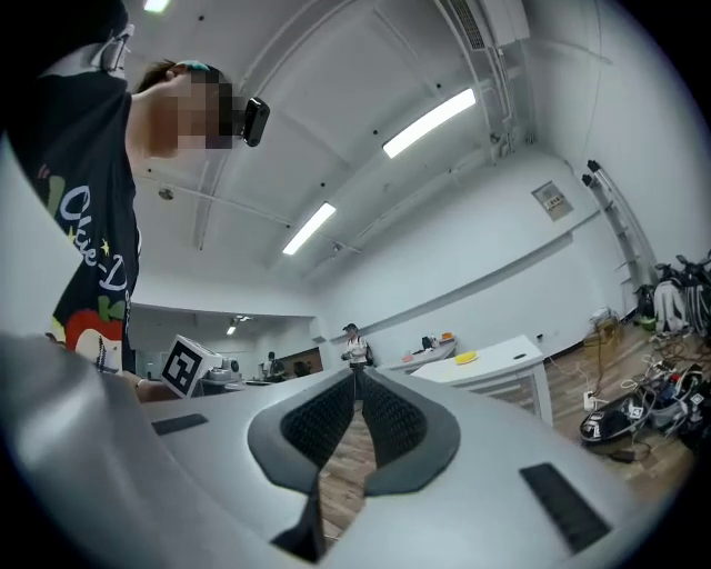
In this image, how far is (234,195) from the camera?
2.12 metres

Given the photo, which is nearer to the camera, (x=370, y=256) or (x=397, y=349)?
(x=397, y=349)

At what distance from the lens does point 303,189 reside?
7.975 ft

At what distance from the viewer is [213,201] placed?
6.653 ft

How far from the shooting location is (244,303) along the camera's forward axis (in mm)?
2982

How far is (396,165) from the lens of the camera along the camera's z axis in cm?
226.0

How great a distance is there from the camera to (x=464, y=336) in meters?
2.20

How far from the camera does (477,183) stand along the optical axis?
217.8 cm

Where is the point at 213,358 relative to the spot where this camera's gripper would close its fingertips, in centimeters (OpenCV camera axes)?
(-103.8, 50.5, 85.4)

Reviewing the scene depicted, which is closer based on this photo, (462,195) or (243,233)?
(462,195)

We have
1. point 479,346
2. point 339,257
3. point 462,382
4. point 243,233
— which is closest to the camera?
point 462,382

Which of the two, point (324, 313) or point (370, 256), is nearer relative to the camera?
point (370, 256)

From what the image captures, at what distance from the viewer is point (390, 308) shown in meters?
3.04

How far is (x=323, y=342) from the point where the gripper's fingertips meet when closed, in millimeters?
4342

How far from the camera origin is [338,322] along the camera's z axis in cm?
390.5

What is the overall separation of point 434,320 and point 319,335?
272.5cm

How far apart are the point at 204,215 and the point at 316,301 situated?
10.357 feet

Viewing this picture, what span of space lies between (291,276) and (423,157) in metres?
3.83

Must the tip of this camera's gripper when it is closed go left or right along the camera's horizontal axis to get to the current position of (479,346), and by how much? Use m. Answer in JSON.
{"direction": "right", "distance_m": 1.809}

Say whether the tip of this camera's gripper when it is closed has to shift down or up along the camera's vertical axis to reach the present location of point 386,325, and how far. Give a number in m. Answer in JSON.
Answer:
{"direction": "down", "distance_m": 0.755}

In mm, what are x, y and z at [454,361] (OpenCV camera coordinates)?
(720, 570, 1047)

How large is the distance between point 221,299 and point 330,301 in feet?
7.94

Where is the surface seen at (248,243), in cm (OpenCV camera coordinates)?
(-223.6, -81.6, 311.8)

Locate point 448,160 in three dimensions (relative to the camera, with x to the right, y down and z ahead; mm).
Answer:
(1464, -1932, 2103)

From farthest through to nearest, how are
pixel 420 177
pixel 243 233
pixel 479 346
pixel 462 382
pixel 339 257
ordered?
1. pixel 339 257
2. pixel 243 233
3. pixel 420 177
4. pixel 479 346
5. pixel 462 382

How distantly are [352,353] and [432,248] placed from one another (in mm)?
2495

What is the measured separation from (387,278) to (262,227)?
8.418 ft
